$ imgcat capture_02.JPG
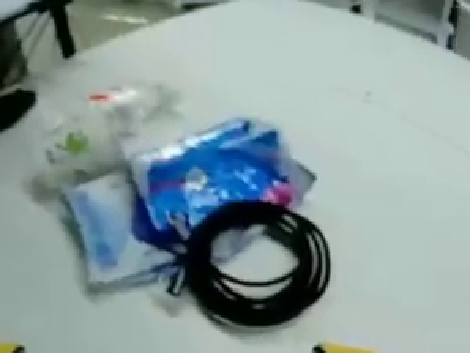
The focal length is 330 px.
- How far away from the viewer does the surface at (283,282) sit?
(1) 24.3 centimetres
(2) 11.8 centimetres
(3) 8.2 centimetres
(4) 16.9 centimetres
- (1)
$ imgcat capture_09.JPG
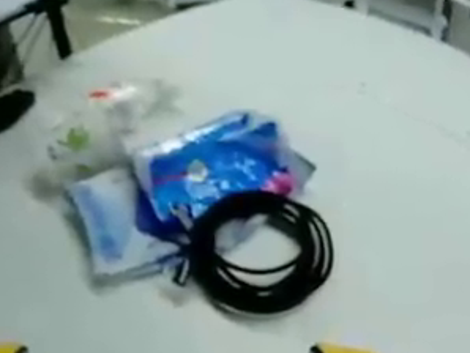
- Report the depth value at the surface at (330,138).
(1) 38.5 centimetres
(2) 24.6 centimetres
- (1)
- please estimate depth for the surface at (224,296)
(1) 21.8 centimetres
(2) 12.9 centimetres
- (1)
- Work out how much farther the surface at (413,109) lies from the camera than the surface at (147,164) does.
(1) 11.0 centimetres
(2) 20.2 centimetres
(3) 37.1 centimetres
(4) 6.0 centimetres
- (2)
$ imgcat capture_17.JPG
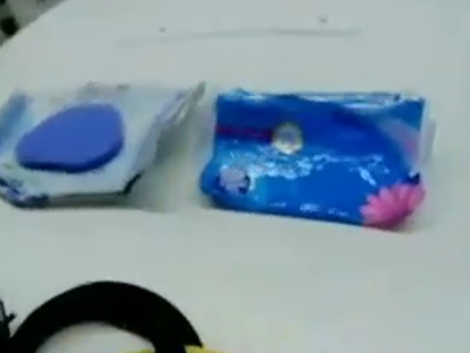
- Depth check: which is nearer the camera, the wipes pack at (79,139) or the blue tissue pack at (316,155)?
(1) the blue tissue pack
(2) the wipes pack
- (1)
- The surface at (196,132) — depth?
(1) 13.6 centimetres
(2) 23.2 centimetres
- (2)
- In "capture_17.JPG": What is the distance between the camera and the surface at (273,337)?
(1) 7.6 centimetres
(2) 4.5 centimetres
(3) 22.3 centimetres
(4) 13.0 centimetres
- (4)
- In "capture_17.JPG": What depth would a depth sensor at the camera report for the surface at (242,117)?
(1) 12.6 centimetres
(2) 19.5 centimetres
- (2)
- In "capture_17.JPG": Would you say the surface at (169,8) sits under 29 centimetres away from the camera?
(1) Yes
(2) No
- (2)
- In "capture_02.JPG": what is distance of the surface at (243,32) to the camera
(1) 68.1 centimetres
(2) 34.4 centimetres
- (1)
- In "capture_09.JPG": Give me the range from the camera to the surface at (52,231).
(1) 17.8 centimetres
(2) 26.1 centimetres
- (2)
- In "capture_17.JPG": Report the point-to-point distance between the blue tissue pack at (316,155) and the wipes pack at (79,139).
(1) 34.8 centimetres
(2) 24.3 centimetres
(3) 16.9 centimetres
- (3)
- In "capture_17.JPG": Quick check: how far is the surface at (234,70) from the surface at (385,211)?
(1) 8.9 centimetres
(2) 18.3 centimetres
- (2)
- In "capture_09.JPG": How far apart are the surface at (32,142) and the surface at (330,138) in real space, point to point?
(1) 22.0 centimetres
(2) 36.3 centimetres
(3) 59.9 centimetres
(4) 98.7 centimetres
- (2)
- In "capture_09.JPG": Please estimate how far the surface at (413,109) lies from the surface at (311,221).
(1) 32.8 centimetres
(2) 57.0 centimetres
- (1)
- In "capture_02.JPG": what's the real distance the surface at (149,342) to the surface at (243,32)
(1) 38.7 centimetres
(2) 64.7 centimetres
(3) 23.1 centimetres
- (2)
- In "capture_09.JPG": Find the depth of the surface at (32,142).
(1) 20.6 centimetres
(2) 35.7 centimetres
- (2)
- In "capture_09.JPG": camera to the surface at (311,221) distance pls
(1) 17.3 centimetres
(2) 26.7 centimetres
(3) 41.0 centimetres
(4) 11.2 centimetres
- (2)
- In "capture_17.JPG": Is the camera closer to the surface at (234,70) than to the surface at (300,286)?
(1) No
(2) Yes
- (1)
